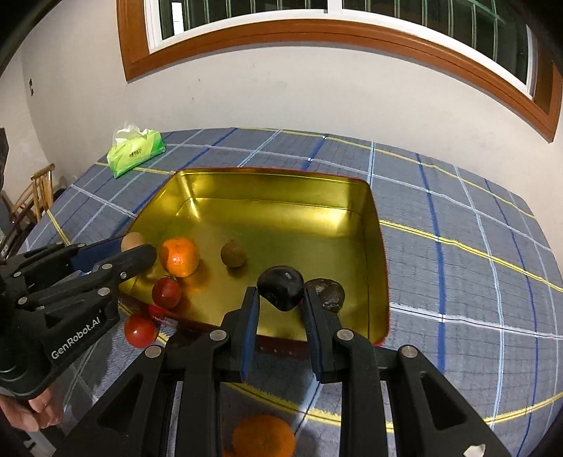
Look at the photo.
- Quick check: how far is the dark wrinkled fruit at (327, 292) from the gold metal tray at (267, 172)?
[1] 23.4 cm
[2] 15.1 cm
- [2] 15.1 cm
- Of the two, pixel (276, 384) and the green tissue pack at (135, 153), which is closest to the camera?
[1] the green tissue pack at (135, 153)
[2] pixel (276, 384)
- [2] pixel (276, 384)
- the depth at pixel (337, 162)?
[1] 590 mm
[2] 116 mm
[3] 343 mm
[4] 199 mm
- [3] 343 mm
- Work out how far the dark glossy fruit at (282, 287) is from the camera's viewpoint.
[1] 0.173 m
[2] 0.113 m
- [2] 0.113 m
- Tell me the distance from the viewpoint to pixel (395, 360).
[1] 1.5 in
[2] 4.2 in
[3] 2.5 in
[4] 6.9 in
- [3] 2.5 in
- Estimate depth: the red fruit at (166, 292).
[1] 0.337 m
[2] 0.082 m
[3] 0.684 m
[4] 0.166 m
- [4] 0.166 m
